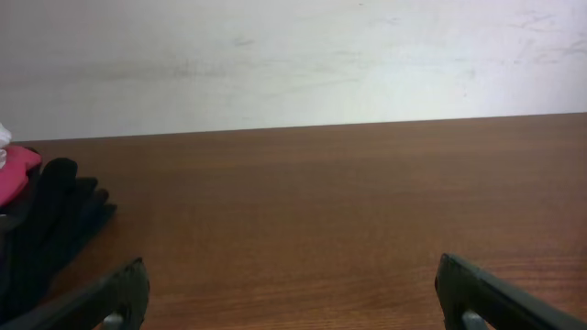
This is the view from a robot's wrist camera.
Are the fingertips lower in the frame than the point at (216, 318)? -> No.
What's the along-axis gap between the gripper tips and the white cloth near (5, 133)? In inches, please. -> 8.2 in in the pointing direction.
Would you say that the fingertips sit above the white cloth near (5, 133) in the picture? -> No.
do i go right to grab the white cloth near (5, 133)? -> No
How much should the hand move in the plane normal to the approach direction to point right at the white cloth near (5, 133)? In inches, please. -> Go 11.4 in left and 1.1 in down.
